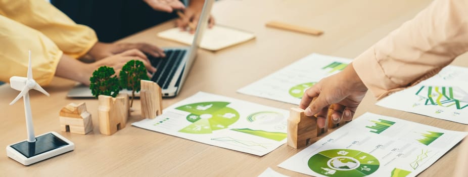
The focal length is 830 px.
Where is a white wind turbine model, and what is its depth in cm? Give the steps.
Pixel: (34, 142)
Edges: (30, 50), (42, 160)
Size in the image = sqrt((42 - 30)^2 + (160 - 50)^2) = 111 px
Real size ≈ 18.5 cm
Depth = focal length * real size / size in the image = 830 * 18.5 / 111 = 138.3 cm
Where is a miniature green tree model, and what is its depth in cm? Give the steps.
Pixel: (133, 77)
Edges: (130, 106), (135, 60)
Size in the image = sqrt((135 - 130)^2 + (106 - 60)^2) = 46 px
Real size ≈ 8.6 cm
Depth = focal length * real size / size in the image = 830 * 8.6 / 46 = 155.2 cm
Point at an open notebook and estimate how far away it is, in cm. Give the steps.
Pixel: (210, 37)
Edges: (157, 35), (253, 37)
Size in the image = sqrt((253 - 157)^2 + (37 - 35)^2) = 96 px
Real size ≈ 23.6 cm
Depth = focal length * real size / size in the image = 830 * 23.6 / 96 = 204.0 cm
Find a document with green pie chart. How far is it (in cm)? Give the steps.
Pixel: (223, 124)
Edges: (132, 124), (285, 130)
Size in the image = sqrt((285 - 132)^2 + (130 - 124)^2) = 153 px
Real size ≈ 28.0 cm
Depth = focal length * real size / size in the image = 830 * 28.0 / 153 = 151.9 cm
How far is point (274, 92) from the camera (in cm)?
166.1
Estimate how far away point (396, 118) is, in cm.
152.6
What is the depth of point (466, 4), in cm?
122.2
